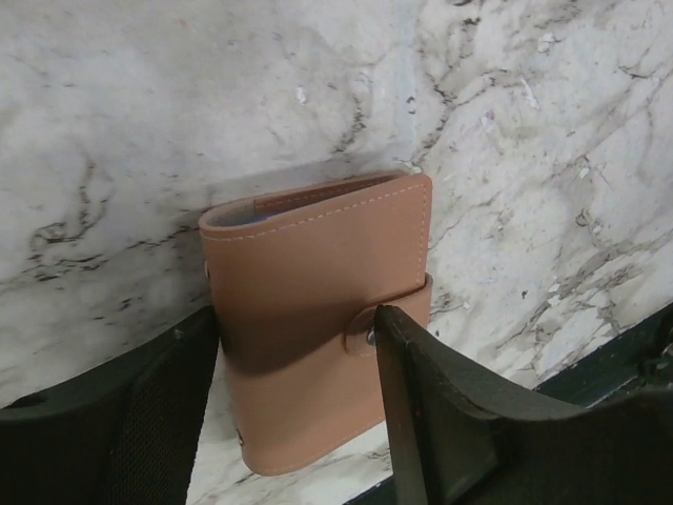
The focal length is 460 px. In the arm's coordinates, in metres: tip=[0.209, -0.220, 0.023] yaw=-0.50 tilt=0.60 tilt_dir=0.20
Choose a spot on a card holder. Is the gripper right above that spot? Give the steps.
Card holder: pixel (315, 247)
Going straight down, the gripper lands at: (296, 315)
Gap right in the image ~ 0.003 m
Gap up in the image ~ 0.027 m
Image right, in the arm's axes = (cos(yaw), sin(yaw)) = (cos(-0.50), sin(-0.50)) = (0.878, -0.479)
Image up, in the arm's axes = (-sin(yaw), cos(yaw)) = (0.479, 0.878)
Move = gap right * image right + gap up * image up = 0.003 * (0.878, -0.479) + 0.027 * (0.479, 0.878) = (0.016, 0.022) m
Target = tip + move = (0.209, -0.220) + (0.016, 0.022) = (0.225, -0.198) m
Length of the move = sqrt(0.016**2 + 0.022**2) = 0.027 m
Lined up (within 0.02 m)? 0.027 >= 0.02, so no
